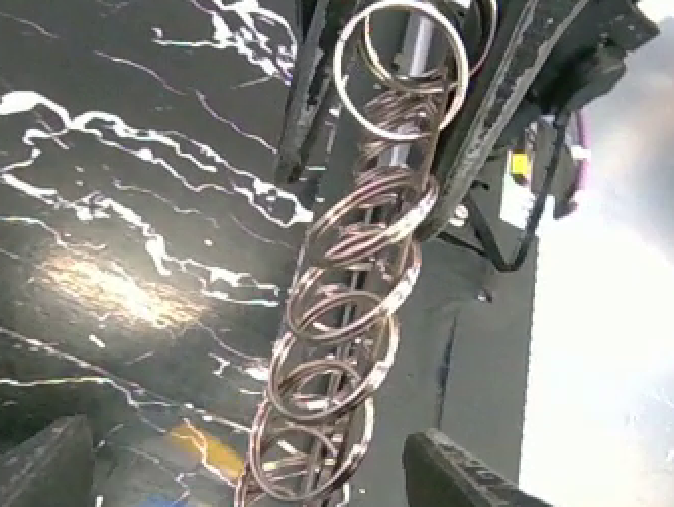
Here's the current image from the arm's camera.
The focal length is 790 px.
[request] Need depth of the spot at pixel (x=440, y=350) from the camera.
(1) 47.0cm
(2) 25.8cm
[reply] (1) 47.0cm
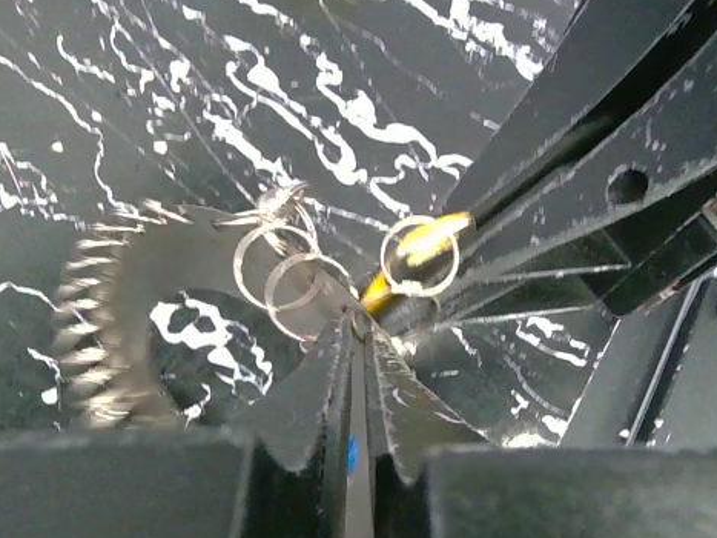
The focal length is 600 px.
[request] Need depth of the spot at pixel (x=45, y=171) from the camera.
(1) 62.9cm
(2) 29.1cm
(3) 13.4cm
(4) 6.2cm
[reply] (2) 29.1cm
